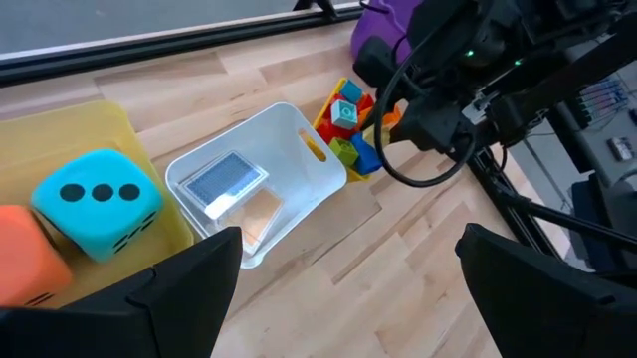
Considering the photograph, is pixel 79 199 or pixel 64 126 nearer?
pixel 79 199

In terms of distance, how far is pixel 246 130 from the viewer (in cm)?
41.3

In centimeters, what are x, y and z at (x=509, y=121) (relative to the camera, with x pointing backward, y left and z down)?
(-60.0, -35.2, -11.3)

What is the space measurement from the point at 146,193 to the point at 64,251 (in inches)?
3.97

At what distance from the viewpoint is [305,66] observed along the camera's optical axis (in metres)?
0.578

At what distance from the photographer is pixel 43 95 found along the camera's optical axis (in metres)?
0.363

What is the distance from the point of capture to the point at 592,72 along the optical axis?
1.570 feet

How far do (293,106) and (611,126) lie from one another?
45.13 inches

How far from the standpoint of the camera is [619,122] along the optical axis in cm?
107.2

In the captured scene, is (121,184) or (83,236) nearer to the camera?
(83,236)

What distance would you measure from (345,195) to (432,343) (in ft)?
0.874

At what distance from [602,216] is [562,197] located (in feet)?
3.145

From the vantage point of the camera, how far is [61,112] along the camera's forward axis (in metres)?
0.309

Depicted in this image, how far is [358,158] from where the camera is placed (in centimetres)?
45.4

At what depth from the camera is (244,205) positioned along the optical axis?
0.408m

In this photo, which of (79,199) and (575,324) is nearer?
(575,324)

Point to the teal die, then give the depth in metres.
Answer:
(98, 202), 0.282 metres

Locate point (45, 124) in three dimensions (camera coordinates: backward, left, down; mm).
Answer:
(-304, 263, -55)
